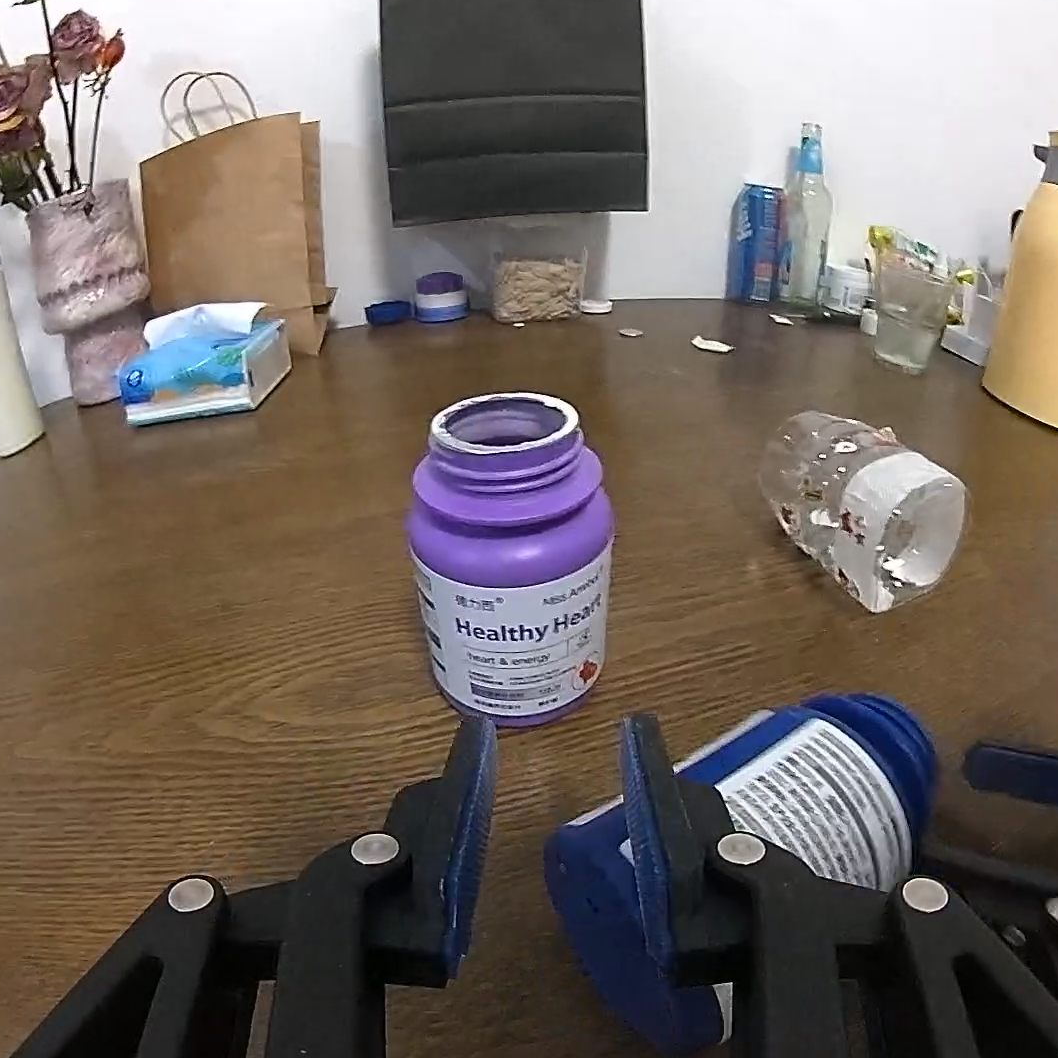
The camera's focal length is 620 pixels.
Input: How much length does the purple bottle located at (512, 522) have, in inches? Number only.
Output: 4.3
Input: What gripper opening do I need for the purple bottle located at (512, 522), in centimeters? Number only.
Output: 5.8
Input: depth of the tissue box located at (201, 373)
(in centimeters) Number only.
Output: 42.0
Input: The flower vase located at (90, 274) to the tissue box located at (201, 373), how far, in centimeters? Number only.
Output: 22.8
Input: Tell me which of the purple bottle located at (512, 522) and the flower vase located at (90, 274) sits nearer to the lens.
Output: purple bottle
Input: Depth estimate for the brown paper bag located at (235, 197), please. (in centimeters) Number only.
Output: 47.5
